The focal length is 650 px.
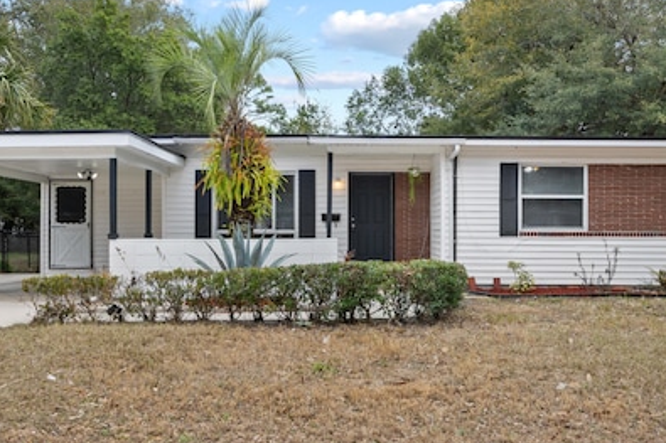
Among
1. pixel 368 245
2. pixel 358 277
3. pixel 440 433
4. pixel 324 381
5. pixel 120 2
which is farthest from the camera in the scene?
pixel 120 2

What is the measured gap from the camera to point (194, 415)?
431 centimetres

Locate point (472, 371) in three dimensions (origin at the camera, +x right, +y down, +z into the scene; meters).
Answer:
(1.14, 1.22, 5.23)

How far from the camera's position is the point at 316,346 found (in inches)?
240

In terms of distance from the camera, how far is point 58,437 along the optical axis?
4010 millimetres

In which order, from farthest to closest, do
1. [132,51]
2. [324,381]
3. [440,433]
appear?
1. [132,51]
2. [324,381]
3. [440,433]

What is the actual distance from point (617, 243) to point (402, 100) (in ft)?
60.1

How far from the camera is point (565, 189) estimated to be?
11.3 meters

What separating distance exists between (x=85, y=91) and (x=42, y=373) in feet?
52.4

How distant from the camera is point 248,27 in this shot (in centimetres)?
914

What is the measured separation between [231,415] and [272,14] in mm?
6487

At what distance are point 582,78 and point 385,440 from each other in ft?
47.6

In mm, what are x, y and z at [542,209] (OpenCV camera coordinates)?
(3676, -204, 11342)

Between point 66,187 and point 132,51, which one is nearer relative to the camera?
point 66,187

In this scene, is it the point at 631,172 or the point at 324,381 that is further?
the point at 631,172

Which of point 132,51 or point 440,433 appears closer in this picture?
point 440,433

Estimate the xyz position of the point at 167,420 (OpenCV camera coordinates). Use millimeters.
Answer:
(-1075, 1297, 4225)

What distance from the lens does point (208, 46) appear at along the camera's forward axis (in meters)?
9.04

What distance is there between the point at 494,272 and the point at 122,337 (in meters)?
6.97

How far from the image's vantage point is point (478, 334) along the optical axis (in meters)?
6.68

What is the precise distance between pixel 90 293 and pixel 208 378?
2.93 m

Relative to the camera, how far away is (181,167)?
1232 cm

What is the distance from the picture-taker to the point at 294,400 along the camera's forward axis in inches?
179
